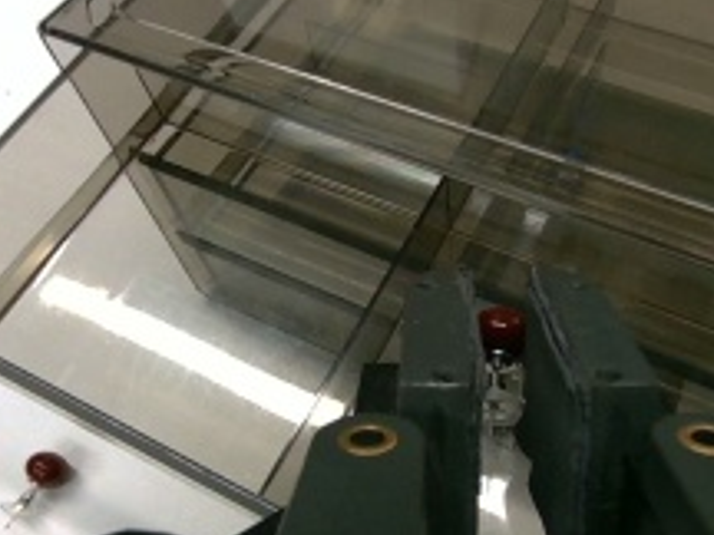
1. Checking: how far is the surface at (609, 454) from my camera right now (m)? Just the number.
0.073
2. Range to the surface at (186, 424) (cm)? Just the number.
20.8
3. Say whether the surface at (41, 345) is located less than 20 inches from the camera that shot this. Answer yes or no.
Yes
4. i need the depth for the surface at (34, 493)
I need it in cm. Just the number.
20.3
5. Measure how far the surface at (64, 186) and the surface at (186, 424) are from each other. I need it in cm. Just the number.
8.4
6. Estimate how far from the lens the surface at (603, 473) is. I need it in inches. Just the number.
2.9
